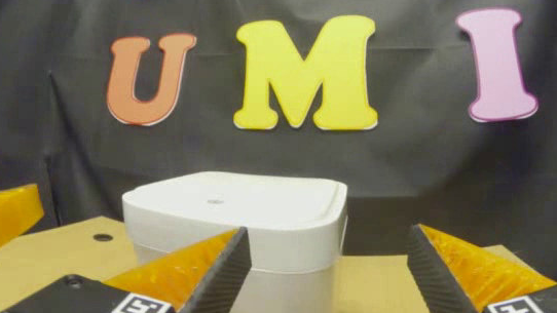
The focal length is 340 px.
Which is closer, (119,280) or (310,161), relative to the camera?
(119,280)

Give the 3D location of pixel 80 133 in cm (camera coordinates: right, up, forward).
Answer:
(-67.6, 4.5, 96.6)

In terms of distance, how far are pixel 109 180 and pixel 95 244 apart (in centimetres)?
27.4

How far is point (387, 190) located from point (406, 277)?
0.230 meters

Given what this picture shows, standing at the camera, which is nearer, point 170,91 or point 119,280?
point 119,280

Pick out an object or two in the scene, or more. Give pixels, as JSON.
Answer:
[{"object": "bin", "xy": [249, 283]}]

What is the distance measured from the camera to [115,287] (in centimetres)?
9.1

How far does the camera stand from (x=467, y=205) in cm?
65.4

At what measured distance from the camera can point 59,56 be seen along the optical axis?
0.976m

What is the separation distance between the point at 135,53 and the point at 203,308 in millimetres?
984

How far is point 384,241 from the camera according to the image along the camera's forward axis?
729mm

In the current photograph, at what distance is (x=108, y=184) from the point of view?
95.2cm

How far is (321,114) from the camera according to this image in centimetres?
74.1

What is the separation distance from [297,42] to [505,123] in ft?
1.757

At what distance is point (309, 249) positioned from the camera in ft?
0.821

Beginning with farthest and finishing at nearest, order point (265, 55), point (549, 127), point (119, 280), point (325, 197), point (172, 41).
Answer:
point (172, 41)
point (265, 55)
point (549, 127)
point (325, 197)
point (119, 280)

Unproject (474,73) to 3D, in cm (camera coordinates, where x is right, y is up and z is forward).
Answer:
(42.1, 19.0, 59.3)

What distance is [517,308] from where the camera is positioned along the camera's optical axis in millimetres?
65
